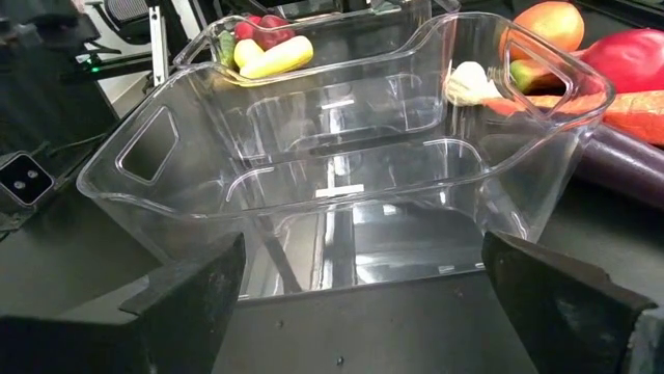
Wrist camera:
In camera coordinates, the spot at pixel (459, 294) has a depth of 8.0 inches.
Looking through the camera, the spot at pixel (272, 319) is about 8.3 inches away.
The front-to-back separation from the spot at pixel (162, 220) back to the spot at pixel (281, 127) is 6.0 inches.
The distance between the lens and the spot at pixel (225, 193) is 12.5 inches.
Of the spot at pixel (22, 276) and the spot at pixel (481, 306), the camera is farther from the spot at pixel (22, 276).
